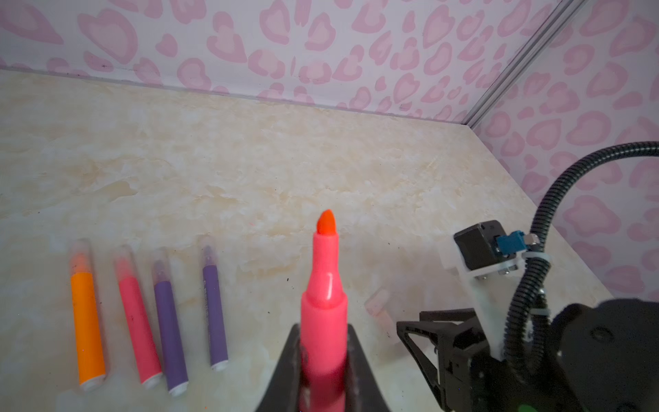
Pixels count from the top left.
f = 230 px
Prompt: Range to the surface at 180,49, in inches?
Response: Somewhere near 16.4 in.

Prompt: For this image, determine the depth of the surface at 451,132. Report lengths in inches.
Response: The depth is 26.2 in.

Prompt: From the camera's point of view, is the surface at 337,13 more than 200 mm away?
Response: yes

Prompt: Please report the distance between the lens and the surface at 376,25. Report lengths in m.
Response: Approximately 0.473 m.

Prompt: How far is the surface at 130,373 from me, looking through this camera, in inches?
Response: That's 8.0 in.

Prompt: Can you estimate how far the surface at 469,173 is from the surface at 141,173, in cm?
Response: Roughly 65.8 cm.

